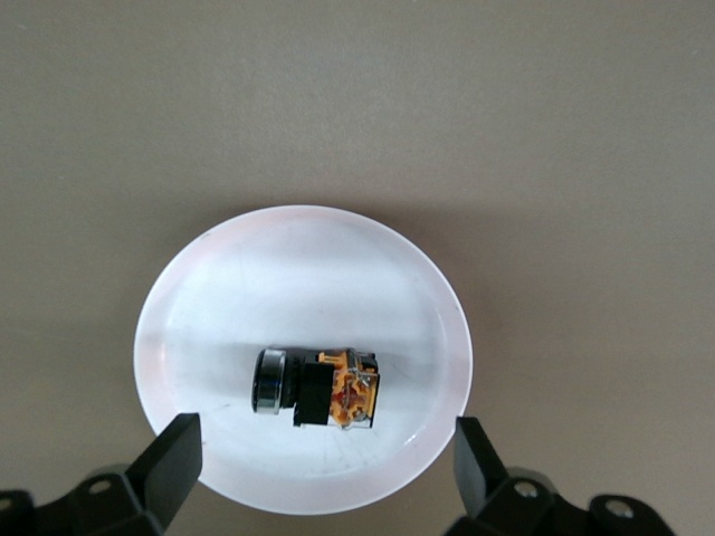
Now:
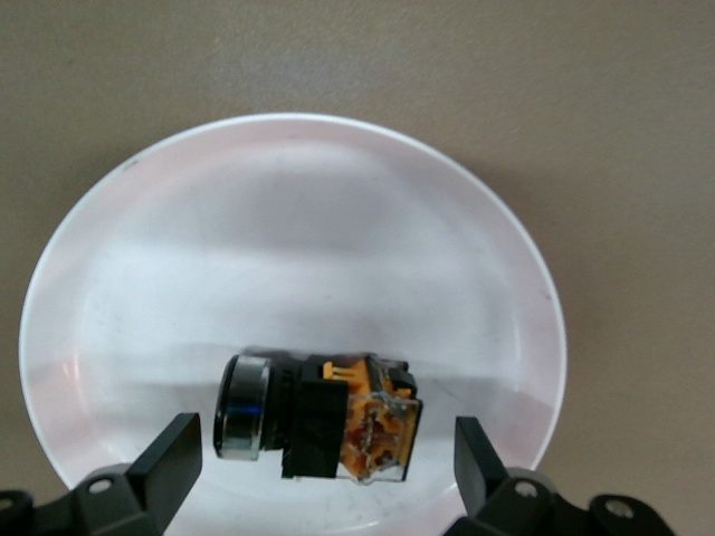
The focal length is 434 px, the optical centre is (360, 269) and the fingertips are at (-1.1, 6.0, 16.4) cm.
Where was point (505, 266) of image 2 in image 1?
[432, 289]
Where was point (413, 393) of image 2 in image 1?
[376, 370]
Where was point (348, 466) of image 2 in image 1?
[334, 417]
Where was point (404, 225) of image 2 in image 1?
[368, 265]
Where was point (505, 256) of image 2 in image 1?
[431, 283]
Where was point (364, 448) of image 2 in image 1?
[345, 405]
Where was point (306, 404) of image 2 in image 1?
[308, 379]
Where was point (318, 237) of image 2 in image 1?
[315, 273]
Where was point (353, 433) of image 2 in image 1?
[337, 395]
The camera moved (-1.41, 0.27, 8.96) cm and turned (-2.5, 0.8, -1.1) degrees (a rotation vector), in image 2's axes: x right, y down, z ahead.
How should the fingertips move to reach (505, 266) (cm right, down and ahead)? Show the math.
In image 1: (432, 289)
Lens distortion: small
Without the rotation = (432, 289) rotated by (2.5, -0.8, 1.1) degrees = (425, 271)
Parallax in x = 425 - 505 = -80 px
Pixels from centre = 425 - 360 = 65 px
Depth = (focal length * move right - pixels from centre * move ahead) / parallax = (434 * (-1.41) - 65 * 8.96) / (-80) = (-611.94 - 582.4) / (-80) = -1194.34 / (-80) = 14.9 cm
Right of the camera = (x - centre x) * depth / focal length = (505 - 360) * 14.9 / 434 = 5.0 cm
Down from the camera = (y - centre y) * depth / focal length = (266 - 269) * 14.9 / 434 = -0.1 cm
Offset = (right, down, depth) - fingertips = (5.0, -0.1, 14.9) - (-1.1, 6.0, 16.4) = (6.1, -6.1, -1.5) cm
Between the fingers? no
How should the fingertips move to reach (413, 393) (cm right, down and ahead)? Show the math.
In image 1: (376, 370)
Lens distortion: small
Without the rotation = (376, 370) rotated by (2.5, -0.8, 1.1) degrees = (368, 350)
Parallax in x = 368 - 413 = -45 px
Pixels from centre = 368 - 360 = 8 px
Depth = (focal length * move right - pixels from centre * move ahead) / parallax = (434 * (-1.41) - 8 * 8.96) / (-45) = (-611.94 - 71.68) / (-45) = -683.62 / (-45) = 15.2 cm
Right of the camera = (x - centre x) * depth / focal length = (413 - 360) * 15.2 / 434 = 1.9 cm
Down from the camera = (y - centre y) * depth / focal length = (393 - 269) * 15.2 / 434 = 4.3 cm
Offset = (right, down, depth) - fingertips = (1.9, 4.3, 15.2) - (-1.1, 6.0, 16.4) = (3.0, -1.7, -1.2) cm
Between the fingers? maybe
